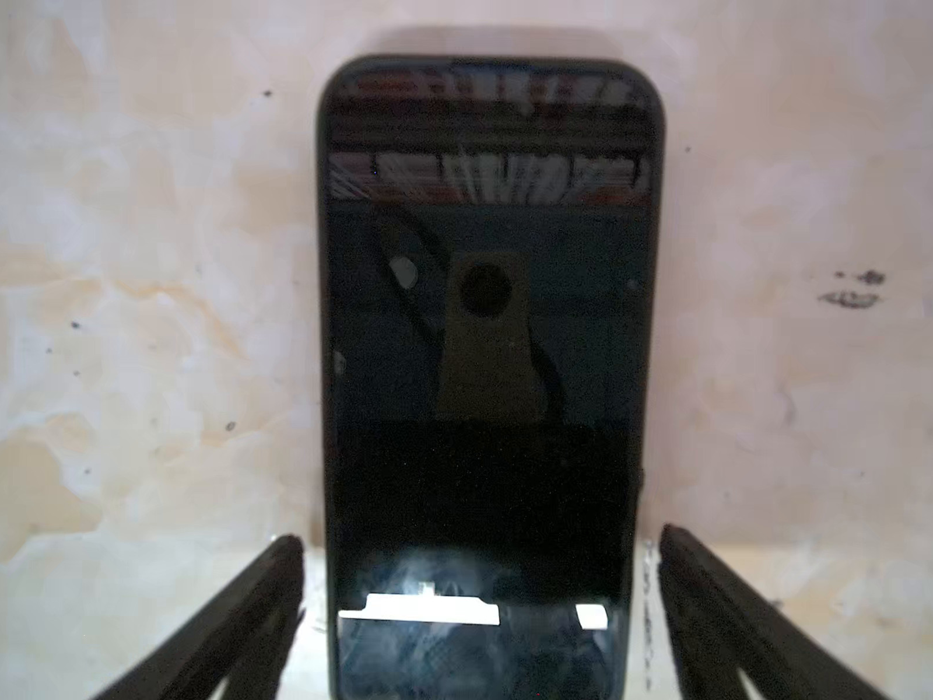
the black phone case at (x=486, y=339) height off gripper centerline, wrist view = up 0.047 metres
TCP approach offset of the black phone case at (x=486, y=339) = 0.019 metres
